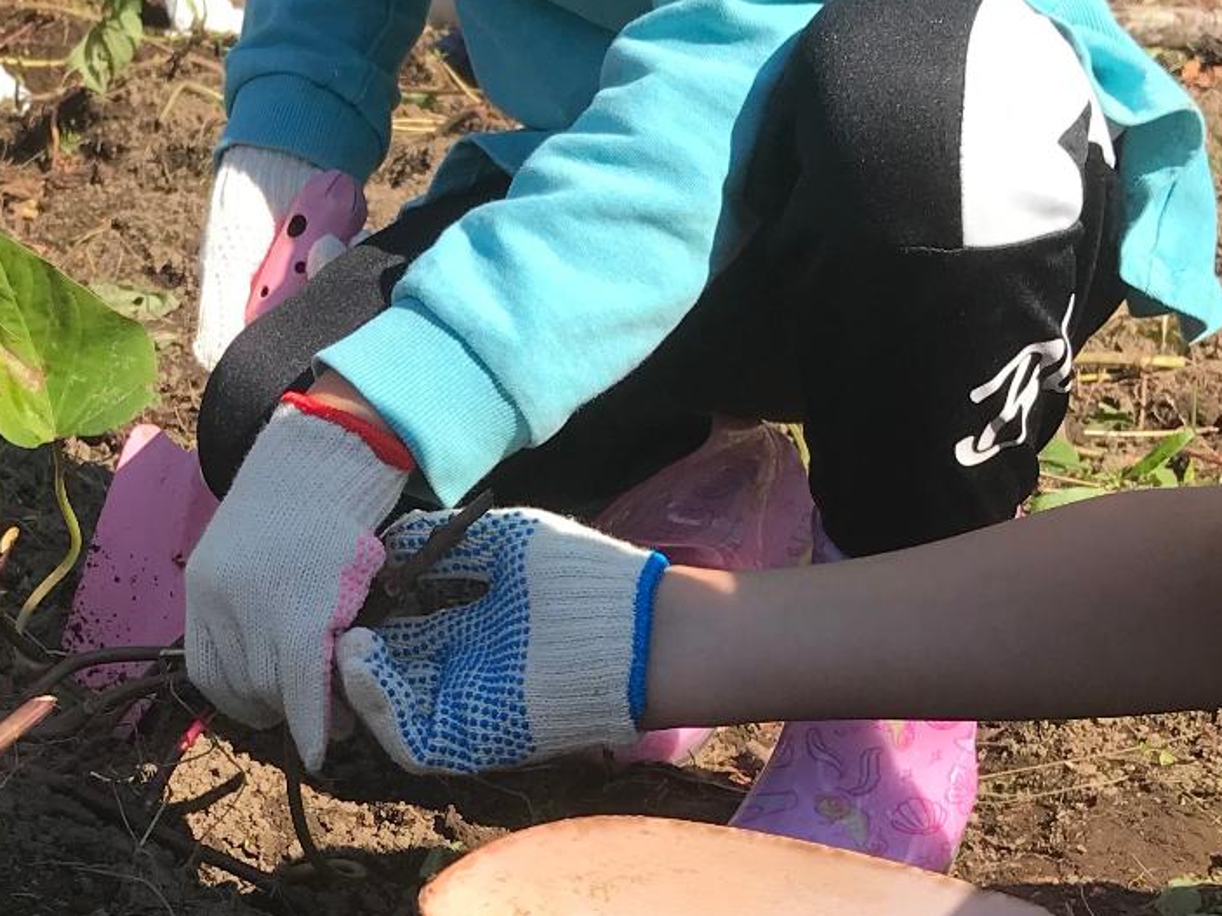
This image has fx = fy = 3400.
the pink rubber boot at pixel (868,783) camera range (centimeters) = 111.4
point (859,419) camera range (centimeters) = 112.6
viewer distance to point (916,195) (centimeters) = 106.8
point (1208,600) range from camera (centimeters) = 99.0
